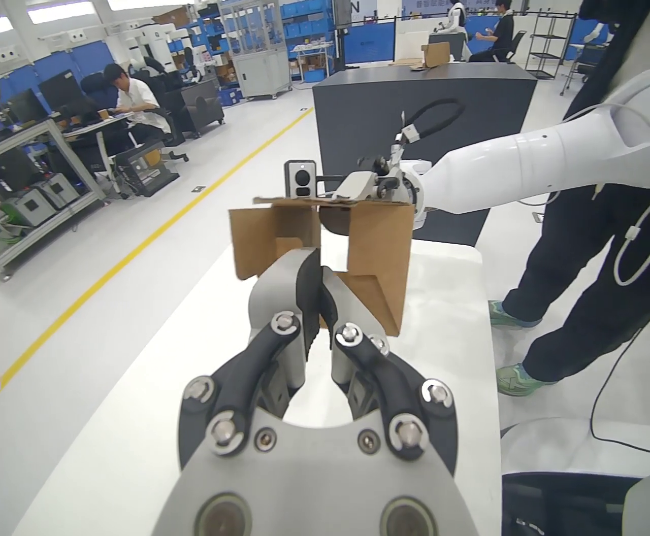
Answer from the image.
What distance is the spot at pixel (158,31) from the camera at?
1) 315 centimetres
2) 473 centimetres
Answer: 1) 315 centimetres
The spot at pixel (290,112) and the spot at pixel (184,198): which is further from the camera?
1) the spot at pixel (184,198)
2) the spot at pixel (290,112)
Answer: 2) the spot at pixel (290,112)
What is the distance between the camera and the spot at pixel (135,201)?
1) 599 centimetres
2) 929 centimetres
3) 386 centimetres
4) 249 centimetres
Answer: 4) 249 centimetres
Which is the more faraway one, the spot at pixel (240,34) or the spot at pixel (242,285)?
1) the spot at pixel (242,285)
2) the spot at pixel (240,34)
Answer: 2) the spot at pixel (240,34)
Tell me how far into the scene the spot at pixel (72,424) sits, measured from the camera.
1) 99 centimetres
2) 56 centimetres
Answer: 1) 99 centimetres
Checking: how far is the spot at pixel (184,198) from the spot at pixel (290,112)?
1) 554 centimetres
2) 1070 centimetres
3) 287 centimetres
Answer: 3) 287 centimetres
